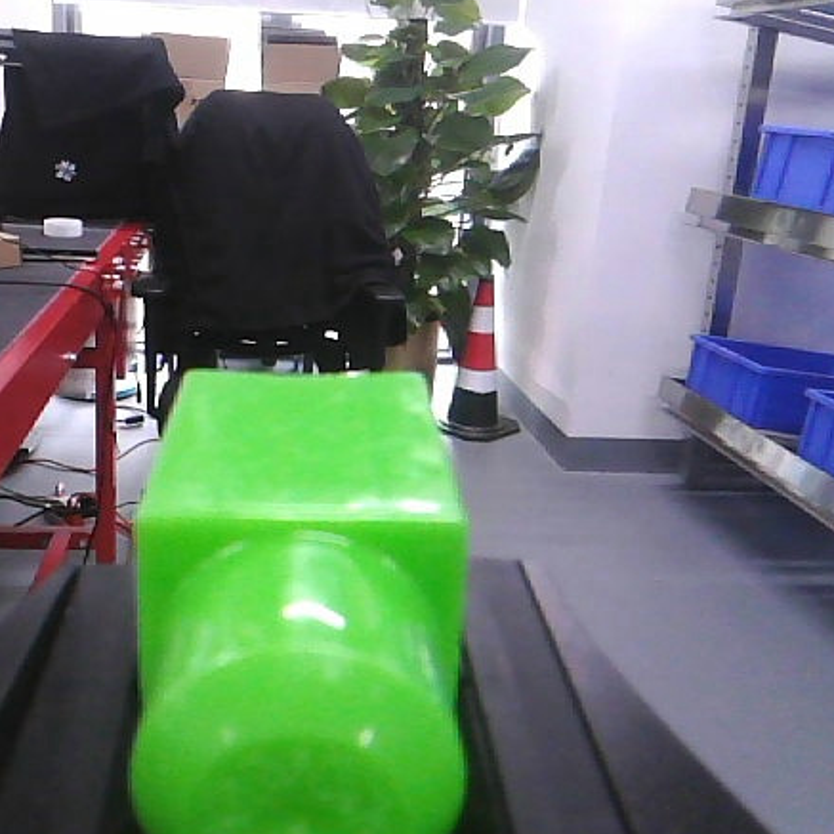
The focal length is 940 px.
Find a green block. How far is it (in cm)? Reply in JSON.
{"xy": [304, 476], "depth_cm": 9.3}
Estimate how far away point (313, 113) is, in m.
2.375
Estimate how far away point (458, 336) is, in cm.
312.3
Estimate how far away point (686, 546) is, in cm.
244.8
